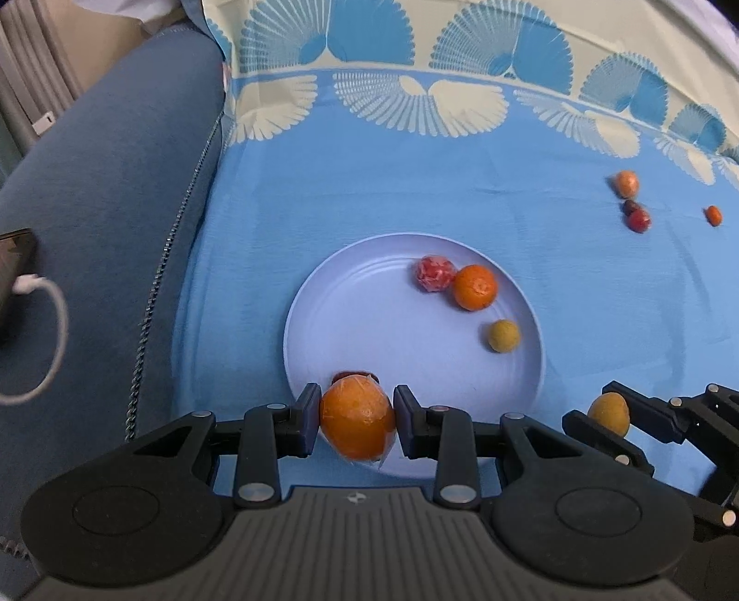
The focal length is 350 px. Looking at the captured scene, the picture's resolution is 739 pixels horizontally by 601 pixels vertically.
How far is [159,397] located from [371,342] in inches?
6.79

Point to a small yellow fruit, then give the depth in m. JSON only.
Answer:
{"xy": [504, 336], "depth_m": 0.250}

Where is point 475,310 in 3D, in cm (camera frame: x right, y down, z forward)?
(9.4, 0.2, 26.9)

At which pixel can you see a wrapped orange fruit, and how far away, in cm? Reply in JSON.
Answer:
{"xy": [357, 424], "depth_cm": 12.6}

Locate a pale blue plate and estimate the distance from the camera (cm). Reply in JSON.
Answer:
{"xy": [365, 315], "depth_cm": 27.6}

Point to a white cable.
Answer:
(63,317)

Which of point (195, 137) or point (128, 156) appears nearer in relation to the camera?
point (128, 156)

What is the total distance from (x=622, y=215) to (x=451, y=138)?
253 mm

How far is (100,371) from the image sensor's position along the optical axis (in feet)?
0.57

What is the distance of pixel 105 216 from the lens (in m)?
0.19

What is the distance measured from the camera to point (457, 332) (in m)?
0.27

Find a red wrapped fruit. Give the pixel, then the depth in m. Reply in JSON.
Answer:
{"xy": [434, 274], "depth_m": 0.270}

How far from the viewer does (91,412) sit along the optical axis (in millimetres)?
157

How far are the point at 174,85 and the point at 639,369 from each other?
572 millimetres

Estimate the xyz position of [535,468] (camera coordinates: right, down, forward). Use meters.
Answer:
(0.039, 0.035, 0.063)

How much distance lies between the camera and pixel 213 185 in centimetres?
35.5

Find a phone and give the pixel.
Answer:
(12, 259)

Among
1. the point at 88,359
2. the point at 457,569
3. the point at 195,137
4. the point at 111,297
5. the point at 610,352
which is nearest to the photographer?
the point at 457,569

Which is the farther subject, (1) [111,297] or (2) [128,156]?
(2) [128,156]

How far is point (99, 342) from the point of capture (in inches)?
6.95

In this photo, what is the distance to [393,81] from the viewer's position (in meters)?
0.45

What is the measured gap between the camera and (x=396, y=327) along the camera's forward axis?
0.894 feet

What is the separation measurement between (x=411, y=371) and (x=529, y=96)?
20.40 inches
